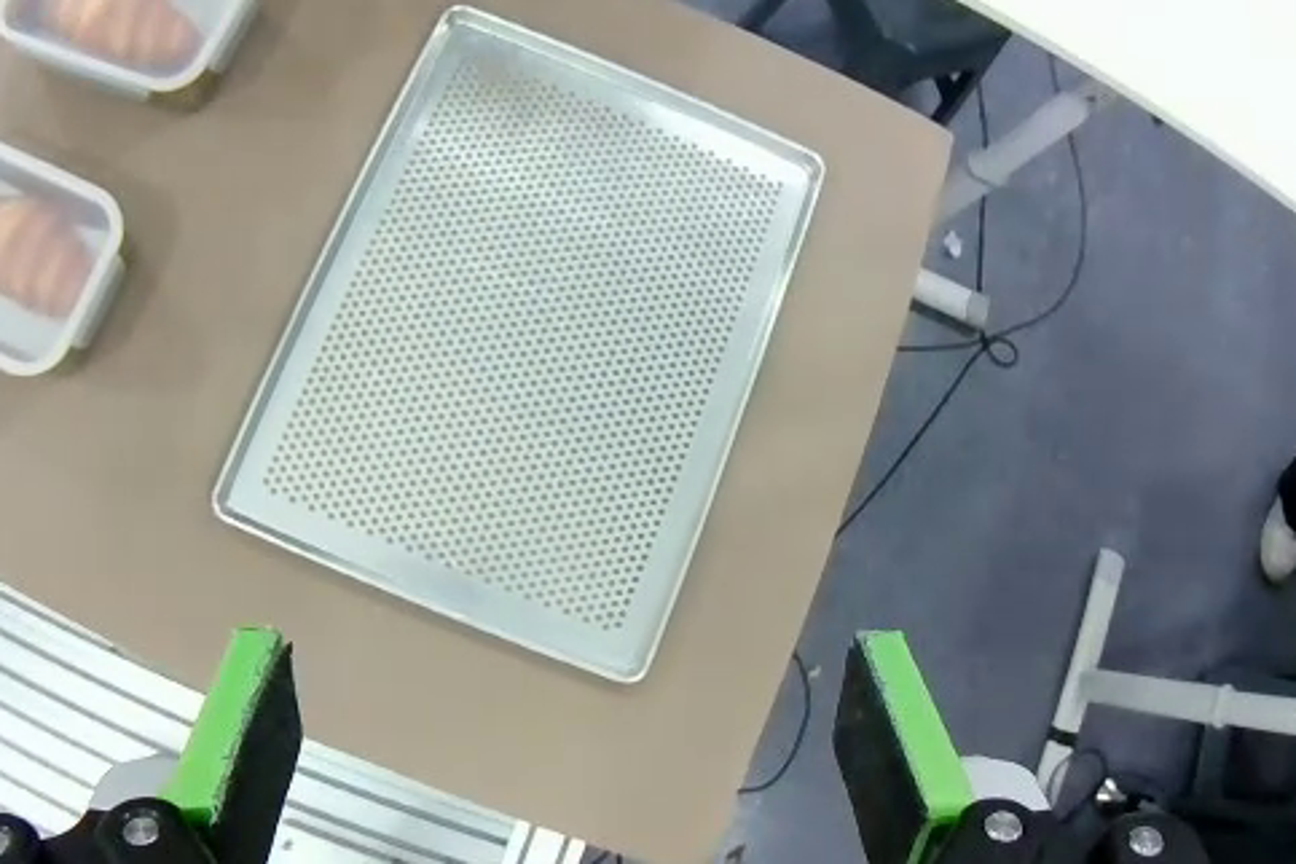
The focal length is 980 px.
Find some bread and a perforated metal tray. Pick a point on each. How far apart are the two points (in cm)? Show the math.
Bread: at (22, 245), depth ≈ 58.4 cm
Perforated metal tray: at (489, 427), depth ≈ 64.4 cm
Difference across the image ≈ 33.9 cm
Depth difference = 64.4 - 58.4 = 6.0 cm
Total distance = √(difference across the image² + depth difference²) = √(33.9² + 6.0²) = 34.4 cm
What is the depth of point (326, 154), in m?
0.666
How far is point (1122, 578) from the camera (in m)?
1.607
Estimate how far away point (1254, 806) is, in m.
1.361
